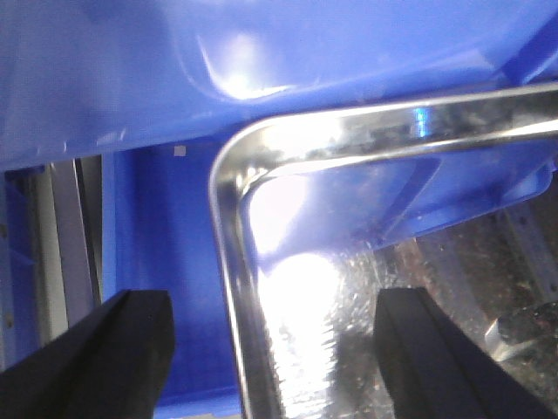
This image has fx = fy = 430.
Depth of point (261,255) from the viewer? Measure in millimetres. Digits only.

184

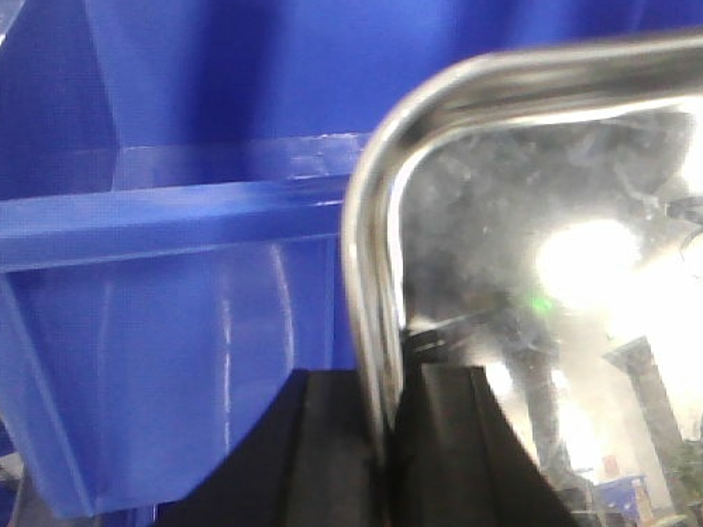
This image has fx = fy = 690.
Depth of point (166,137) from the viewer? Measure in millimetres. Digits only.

557

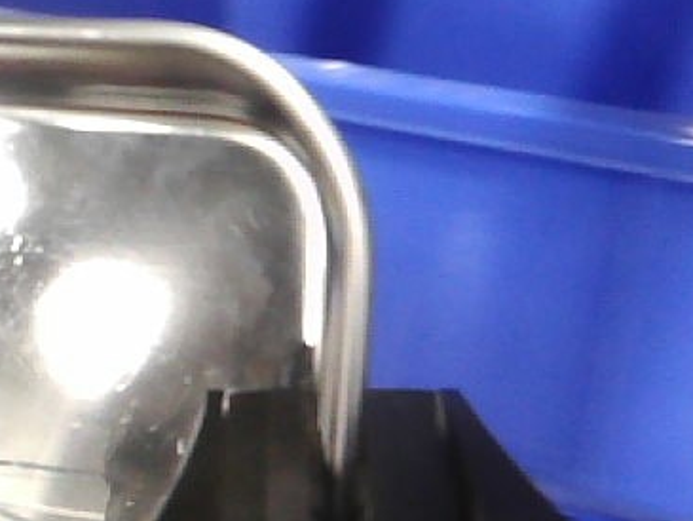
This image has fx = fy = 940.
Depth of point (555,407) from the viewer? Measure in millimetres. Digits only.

359

